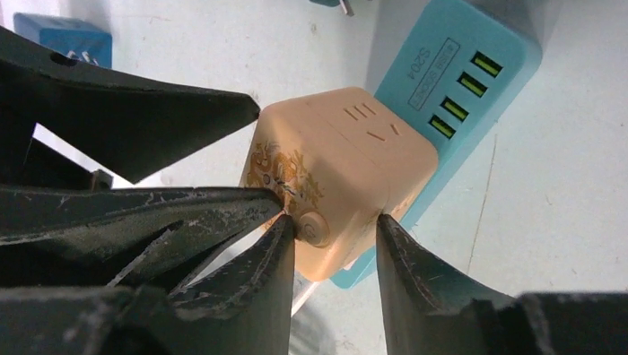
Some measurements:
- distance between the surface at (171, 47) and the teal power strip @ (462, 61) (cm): 23.4
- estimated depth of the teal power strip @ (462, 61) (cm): 13.9
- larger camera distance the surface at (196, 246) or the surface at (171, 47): surface at (171, 47)
